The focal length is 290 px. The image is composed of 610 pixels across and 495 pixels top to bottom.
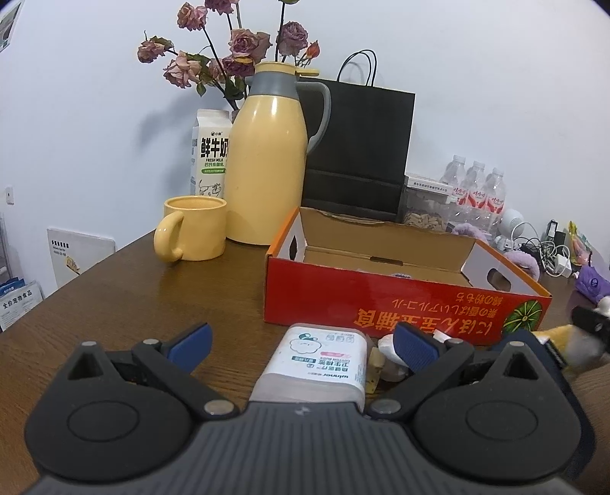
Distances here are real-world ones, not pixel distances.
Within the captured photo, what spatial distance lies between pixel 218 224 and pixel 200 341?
0.284m

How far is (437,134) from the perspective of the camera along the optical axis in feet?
1.999

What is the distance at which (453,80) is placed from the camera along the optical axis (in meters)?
0.551

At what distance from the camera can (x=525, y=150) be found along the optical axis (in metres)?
0.582

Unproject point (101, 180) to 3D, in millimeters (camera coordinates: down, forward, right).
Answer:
(-237, 722, -644)

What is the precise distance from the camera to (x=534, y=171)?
59.7 centimetres

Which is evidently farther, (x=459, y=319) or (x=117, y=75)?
(x=117, y=75)

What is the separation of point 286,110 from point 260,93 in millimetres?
53

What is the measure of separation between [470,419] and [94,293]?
13.85 inches

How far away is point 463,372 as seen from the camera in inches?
3.11

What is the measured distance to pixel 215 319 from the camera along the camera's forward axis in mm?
266

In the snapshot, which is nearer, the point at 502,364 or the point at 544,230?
the point at 502,364

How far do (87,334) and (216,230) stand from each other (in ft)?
0.752

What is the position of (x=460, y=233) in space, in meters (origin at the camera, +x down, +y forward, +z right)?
(-0.041, 0.505, 0.313)

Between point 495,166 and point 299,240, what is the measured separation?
23.72 inches

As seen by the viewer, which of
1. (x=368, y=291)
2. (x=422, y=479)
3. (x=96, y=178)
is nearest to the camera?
(x=422, y=479)

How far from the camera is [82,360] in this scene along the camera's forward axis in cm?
7.0

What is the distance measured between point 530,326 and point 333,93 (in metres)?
0.537

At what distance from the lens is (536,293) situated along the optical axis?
0.260 metres

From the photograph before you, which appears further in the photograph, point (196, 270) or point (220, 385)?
point (196, 270)

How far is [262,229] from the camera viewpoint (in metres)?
0.454

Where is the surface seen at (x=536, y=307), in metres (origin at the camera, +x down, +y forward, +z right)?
(0.060, 0.235, 0.260)

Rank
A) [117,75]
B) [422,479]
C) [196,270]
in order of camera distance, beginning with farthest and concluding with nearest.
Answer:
[117,75] > [196,270] > [422,479]
